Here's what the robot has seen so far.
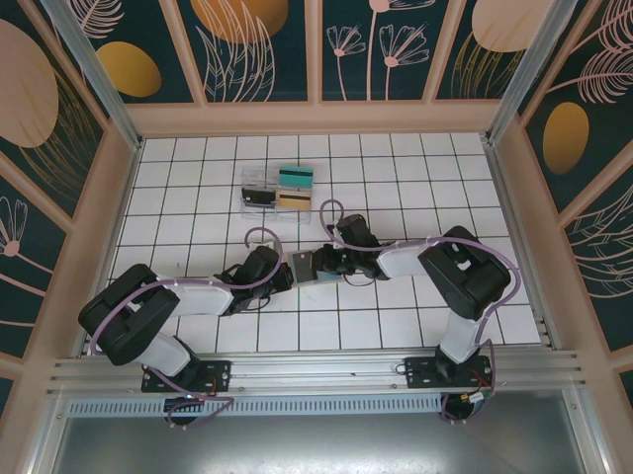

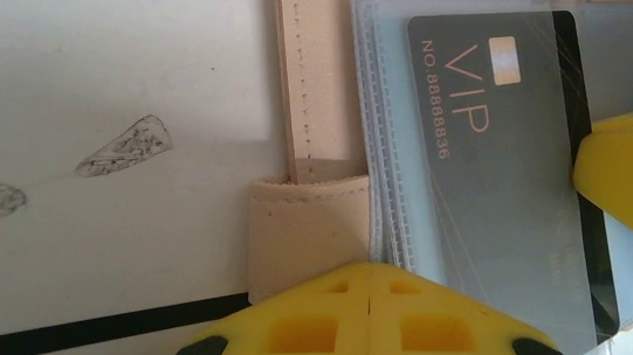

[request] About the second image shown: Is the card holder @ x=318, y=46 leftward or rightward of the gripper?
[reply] In the photo, the card holder @ x=318, y=46 is found to the left of the gripper.
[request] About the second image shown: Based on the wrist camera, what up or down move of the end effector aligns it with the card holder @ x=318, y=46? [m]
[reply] The TCP, moving up or down in the tool frame to center on the card holder @ x=318, y=46, needs to go 0.042 meters up.
